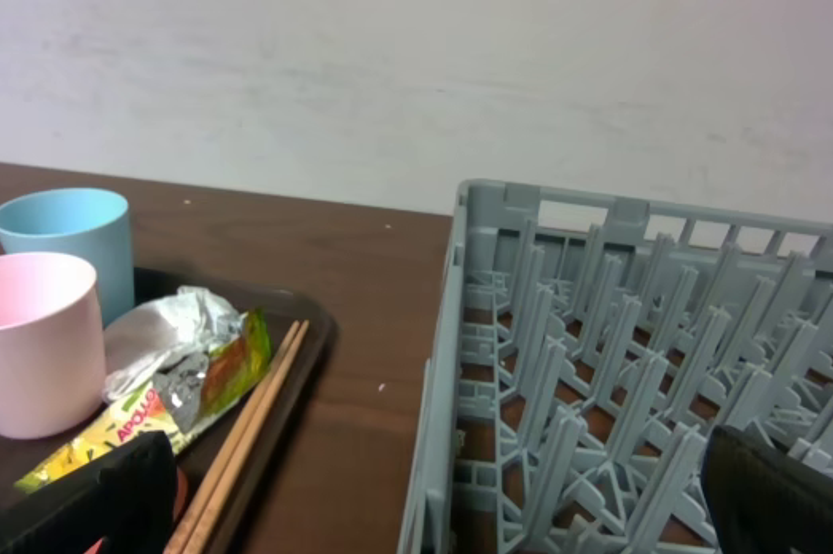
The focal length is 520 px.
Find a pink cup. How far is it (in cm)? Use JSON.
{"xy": [26, 355], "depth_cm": 24.2}
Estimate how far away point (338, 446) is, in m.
0.305
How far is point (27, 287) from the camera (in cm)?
28.4
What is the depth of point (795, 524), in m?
0.068
